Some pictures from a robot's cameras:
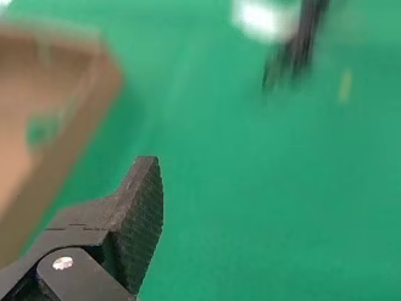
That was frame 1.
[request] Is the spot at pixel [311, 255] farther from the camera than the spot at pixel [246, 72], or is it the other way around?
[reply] Comparing the spot at pixel [311, 255] with the spot at pixel [246, 72], the object at greater depth is the spot at pixel [246, 72].
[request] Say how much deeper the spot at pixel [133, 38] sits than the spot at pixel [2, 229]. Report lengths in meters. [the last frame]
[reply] The offset in depth of the spot at pixel [133, 38] relative to the spot at pixel [2, 229] is 0.13 m.
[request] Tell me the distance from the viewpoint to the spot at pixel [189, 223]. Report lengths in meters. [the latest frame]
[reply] Relative to the camera, the spot at pixel [189, 223] sits at a depth of 0.43 m.
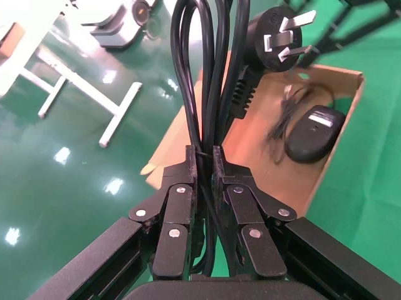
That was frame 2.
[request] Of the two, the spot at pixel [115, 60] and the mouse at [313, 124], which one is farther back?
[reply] Looking at the spot at pixel [115, 60] and the mouse at [313, 124], the one further back is the spot at pixel [115, 60].
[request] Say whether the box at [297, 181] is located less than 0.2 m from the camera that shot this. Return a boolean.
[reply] False
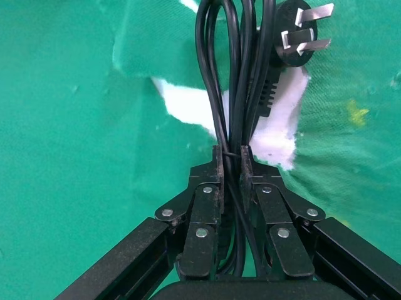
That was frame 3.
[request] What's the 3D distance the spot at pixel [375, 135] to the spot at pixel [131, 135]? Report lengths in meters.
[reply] The direct distance between the spot at pixel [375, 135] and the spot at pixel [131, 135] works out to 0.18 m.
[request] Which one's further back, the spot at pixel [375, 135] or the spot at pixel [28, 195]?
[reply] Of the spot at pixel [375, 135] and the spot at pixel [28, 195], the one with the larger depth is the spot at pixel [28, 195].
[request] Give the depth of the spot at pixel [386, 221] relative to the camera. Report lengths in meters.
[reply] From the lens, the spot at pixel [386, 221] is about 0.18 m away.
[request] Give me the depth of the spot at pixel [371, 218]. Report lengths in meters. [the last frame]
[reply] Along the camera's viewing axis, the spot at pixel [371, 218] is 0.19 m out.
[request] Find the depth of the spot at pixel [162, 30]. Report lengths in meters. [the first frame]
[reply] From the look of it, the spot at pixel [162, 30] is 0.56 m from the camera.
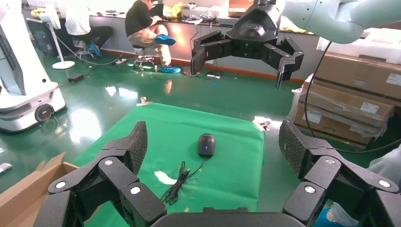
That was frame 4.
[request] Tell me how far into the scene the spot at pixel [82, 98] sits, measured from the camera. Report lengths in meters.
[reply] The camera sees the spot at pixel [82, 98] at a depth of 2.65 m.
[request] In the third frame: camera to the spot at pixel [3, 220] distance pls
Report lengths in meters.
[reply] The estimated depth of the spot at pixel [3, 220] from the camera is 0.29 m.
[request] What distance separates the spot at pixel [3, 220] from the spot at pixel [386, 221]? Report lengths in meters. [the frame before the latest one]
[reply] The straight-line distance between the spot at pixel [3, 220] and the spot at pixel [386, 221] is 0.35 m.
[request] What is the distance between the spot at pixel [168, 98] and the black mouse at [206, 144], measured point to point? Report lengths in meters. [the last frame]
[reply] The direct distance between the spot at pixel [168, 98] and the black mouse at [206, 144] works out to 2.07 m.
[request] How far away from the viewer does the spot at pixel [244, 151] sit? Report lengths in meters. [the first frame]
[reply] Measured from the camera, the spot at pixel [244, 151] is 0.46 m away.
